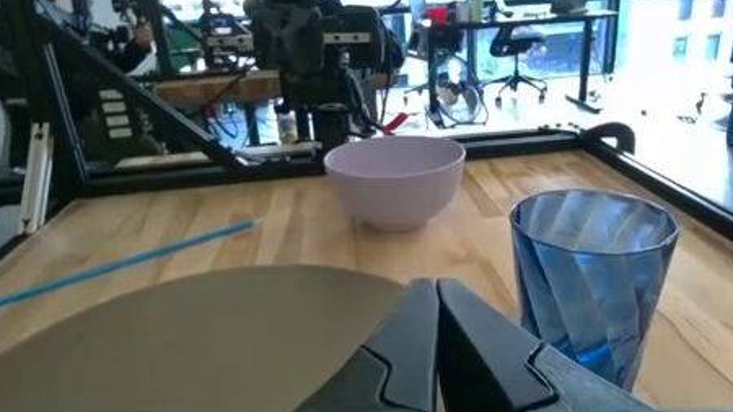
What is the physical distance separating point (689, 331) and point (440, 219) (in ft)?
0.890

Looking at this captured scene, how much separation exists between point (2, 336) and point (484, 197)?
0.483 meters

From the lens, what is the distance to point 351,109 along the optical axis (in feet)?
2.365

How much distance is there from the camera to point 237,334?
1.352 ft

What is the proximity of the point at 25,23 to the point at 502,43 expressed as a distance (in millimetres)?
3687

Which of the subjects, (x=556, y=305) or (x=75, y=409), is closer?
(x=556, y=305)

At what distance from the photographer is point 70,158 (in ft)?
2.356

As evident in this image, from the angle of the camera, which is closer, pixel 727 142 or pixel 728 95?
pixel 727 142

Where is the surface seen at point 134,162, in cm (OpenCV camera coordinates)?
(-35.1, -6.6, 82.5)

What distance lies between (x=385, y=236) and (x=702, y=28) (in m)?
4.557

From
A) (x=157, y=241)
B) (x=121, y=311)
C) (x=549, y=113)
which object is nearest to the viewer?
(x=121, y=311)

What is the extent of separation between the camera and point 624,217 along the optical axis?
0.994ft

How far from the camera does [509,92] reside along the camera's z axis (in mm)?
4258

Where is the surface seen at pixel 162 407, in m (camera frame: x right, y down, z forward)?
(-0.131, 0.130, 0.344)

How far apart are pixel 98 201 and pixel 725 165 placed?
319.4cm

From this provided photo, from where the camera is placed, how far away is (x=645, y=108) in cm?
396.7

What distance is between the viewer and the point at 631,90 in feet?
14.175

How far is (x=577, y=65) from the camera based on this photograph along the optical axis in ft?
13.871

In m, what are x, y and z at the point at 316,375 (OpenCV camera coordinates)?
(-0.033, 0.115, 0.361)

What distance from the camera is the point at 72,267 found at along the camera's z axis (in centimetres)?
54.5

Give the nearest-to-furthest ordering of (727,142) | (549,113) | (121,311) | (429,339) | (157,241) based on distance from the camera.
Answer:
1. (429,339)
2. (121,311)
3. (157,241)
4. (727,142)
5. (549,113)

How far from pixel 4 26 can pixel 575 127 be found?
30.17 inches

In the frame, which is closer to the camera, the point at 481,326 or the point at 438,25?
the point at 481,326
